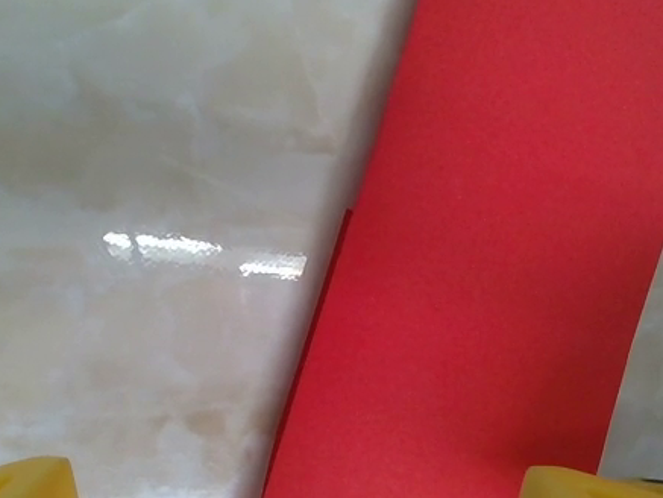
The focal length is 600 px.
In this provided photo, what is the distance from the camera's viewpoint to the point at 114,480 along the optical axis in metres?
0.140

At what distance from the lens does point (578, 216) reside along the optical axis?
190 millimetres

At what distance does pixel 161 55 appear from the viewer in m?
0.137

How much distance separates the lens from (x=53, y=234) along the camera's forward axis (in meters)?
0.130

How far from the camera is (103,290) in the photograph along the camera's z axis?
0.445ft

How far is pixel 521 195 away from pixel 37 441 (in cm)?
14.5

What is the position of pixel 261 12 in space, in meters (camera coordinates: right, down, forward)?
(-0.017, -0.057, 0.146)

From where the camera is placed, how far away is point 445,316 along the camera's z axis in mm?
172

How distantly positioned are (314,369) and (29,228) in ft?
0.256

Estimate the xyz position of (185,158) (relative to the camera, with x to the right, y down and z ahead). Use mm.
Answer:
(-35, -21, 141)

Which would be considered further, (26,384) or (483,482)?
(483,482)

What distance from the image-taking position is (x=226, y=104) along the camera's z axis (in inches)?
5.68

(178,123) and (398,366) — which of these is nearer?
(178,123)

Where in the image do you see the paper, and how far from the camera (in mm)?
(518, 252), 181 mm

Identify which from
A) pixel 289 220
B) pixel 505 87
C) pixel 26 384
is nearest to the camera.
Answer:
pixel 26 384

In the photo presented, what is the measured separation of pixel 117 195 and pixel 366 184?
6.4 cm

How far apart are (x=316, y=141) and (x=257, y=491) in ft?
0.308

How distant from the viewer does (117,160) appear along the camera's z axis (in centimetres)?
13.4
